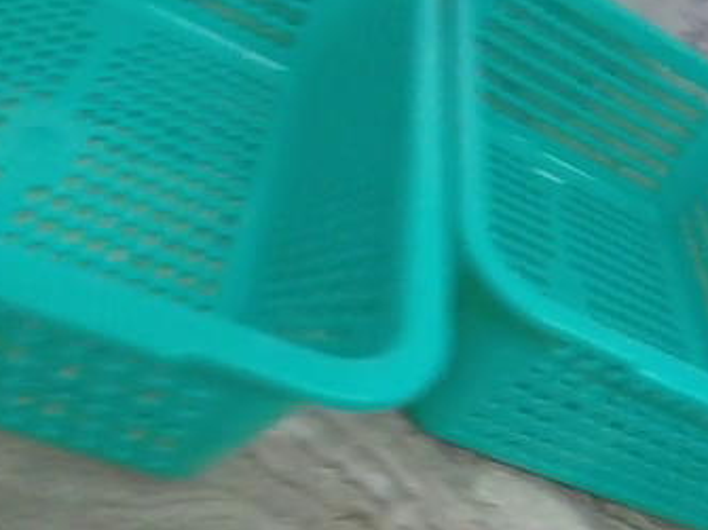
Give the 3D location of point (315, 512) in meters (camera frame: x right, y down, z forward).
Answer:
(-0.013, 0.087, 0.287)

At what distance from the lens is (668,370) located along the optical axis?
252 millimetres

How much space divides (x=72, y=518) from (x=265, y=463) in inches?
2.70

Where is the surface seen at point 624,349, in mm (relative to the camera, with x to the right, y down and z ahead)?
(84, 26, 249)

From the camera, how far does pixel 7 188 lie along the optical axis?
0.330m

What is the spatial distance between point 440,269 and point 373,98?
0.138 m

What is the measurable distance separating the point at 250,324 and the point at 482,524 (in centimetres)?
12.0

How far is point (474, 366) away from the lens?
0.951 ft

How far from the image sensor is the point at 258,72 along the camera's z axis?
1.546 ft

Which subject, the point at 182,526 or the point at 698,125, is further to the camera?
the point at 698,125

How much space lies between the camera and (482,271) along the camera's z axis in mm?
245

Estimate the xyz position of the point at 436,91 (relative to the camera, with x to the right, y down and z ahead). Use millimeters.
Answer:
(31, -64, 313)

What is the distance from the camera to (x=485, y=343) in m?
0.277

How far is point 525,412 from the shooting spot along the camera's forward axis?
302mm

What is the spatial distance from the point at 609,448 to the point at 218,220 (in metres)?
0.190

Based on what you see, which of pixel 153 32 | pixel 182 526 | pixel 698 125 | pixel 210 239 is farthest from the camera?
pixel 698 125

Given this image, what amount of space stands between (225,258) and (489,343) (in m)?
0.128

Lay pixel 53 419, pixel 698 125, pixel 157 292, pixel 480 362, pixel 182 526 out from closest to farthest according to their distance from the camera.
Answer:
pixel 53 419 → pixel 182 526 → pixel 480 362 → pixel 157 292 → pixel 698 125

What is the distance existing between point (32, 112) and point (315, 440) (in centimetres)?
18.4

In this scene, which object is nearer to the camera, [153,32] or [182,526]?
[182,526]

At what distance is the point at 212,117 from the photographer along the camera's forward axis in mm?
422

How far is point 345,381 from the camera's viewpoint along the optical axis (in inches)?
7.39

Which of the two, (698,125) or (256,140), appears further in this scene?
(698,125)
